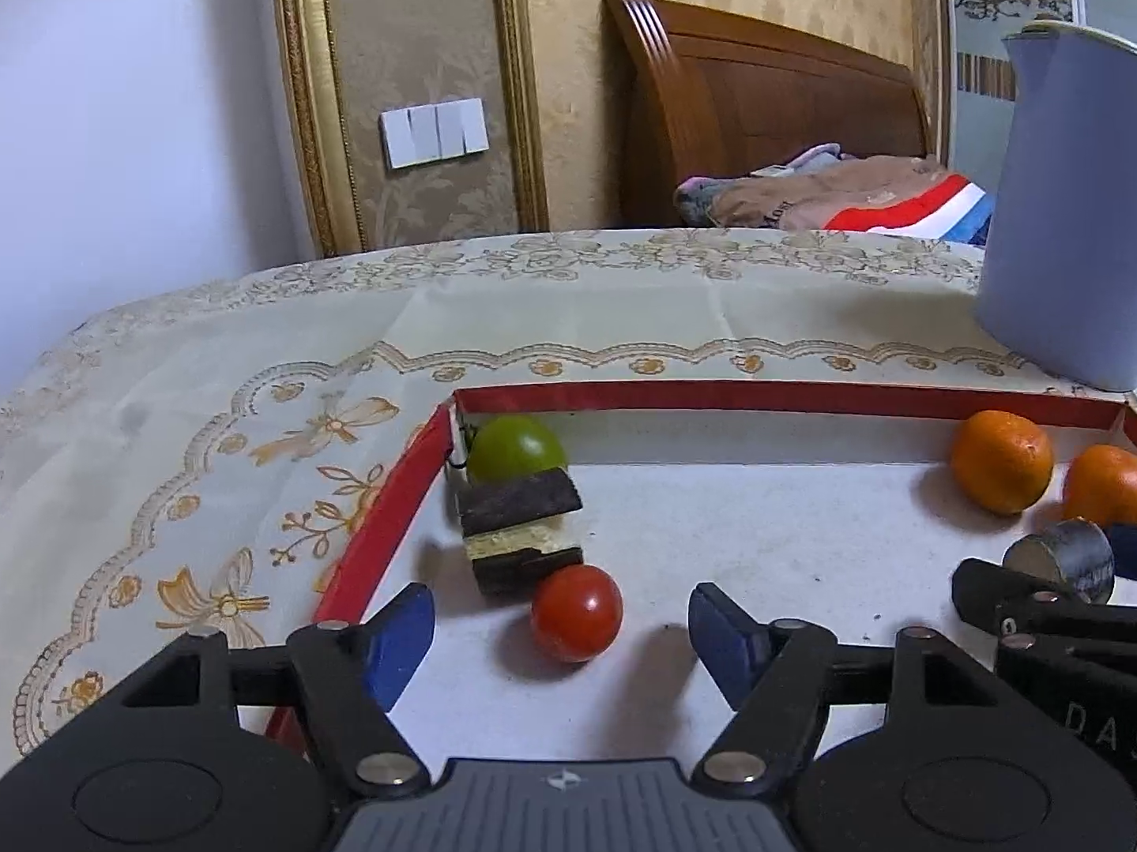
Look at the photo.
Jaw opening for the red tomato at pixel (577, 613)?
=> approximately 2.5 centimetres
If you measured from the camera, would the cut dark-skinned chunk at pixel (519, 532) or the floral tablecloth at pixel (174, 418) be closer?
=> the cut dark-skinned chunk
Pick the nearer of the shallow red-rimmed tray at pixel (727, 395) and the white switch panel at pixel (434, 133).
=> the shallow red-rimmed tray
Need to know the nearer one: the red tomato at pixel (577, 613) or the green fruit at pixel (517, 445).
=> the red tomato
